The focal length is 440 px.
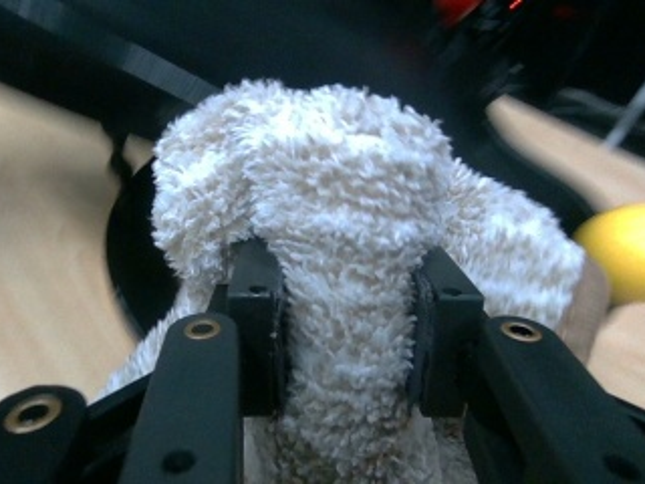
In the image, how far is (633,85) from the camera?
1620 millimetres

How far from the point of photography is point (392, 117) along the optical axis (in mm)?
99

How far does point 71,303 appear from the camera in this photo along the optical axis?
9.97 inches

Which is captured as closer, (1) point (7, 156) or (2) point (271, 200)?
(2) point (271, 200)

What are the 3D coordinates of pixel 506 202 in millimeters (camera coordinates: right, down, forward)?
(45, -10, 111)

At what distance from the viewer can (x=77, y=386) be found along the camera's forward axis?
8.65 inches

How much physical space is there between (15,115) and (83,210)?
0.15m

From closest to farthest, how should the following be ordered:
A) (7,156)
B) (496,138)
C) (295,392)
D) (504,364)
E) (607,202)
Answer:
(504,364) < (295,392) < (496,138) < (7,156) < (607,202)

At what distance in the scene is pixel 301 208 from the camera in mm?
88

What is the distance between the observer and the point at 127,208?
0.29 metres

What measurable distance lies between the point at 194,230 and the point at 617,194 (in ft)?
1.45

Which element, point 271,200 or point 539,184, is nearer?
point 271,200

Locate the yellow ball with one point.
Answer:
(641,253)

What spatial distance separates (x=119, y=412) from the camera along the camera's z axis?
0.06 meters

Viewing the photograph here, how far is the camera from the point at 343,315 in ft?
0.27

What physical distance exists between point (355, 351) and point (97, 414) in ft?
0.15

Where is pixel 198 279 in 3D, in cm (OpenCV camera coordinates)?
(-2.7, 0.8, 9.3)

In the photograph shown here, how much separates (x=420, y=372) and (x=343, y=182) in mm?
39
